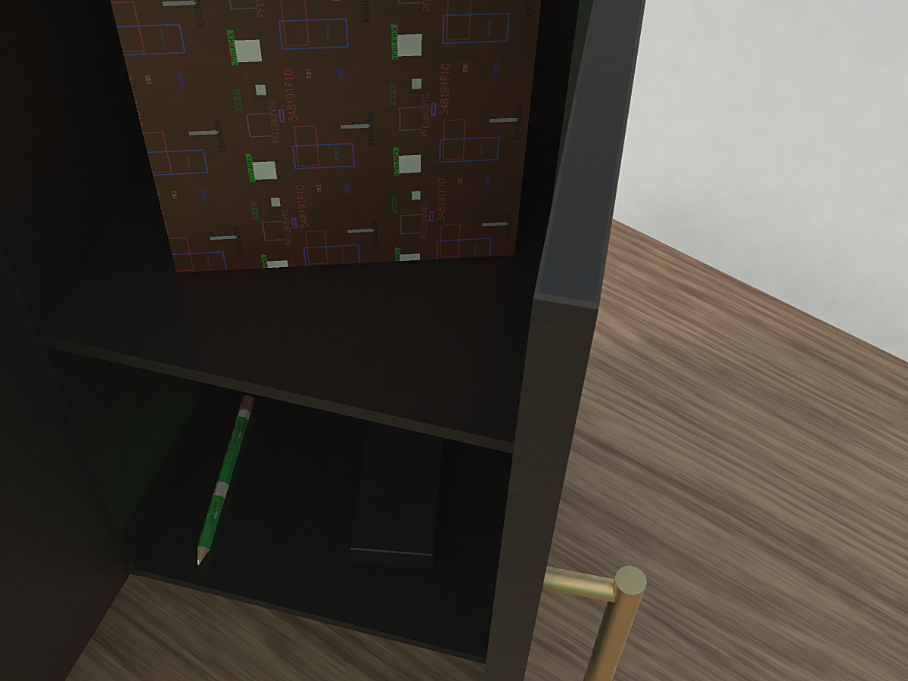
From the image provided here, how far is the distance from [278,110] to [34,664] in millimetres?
356

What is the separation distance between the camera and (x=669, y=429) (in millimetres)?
804

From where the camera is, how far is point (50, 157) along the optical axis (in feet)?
1.656

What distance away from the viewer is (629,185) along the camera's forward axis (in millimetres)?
1957

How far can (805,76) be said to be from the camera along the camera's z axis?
215.9cm

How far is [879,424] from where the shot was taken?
2.665ft

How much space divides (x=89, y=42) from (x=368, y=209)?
0.486 feet

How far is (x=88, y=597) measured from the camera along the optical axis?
67.1 cm

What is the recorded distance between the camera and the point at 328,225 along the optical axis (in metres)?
0.539

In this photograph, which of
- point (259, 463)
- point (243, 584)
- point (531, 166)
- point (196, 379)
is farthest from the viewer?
point (259, 463)

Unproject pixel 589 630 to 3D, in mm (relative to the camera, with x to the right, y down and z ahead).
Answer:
(85, 182, 707)

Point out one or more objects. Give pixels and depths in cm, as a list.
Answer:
- pencil (224, 477): 75.0 cm

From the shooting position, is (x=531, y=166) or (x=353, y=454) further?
(x=353, y=454)

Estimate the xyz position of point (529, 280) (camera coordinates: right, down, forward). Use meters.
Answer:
(0.037, -0.030, 0.559)

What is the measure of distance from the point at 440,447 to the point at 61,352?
10.99 inches

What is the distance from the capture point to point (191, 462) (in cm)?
76.5

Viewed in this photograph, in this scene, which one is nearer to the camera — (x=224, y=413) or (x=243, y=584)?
(x=243, y=584)

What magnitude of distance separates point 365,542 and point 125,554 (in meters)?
0.149
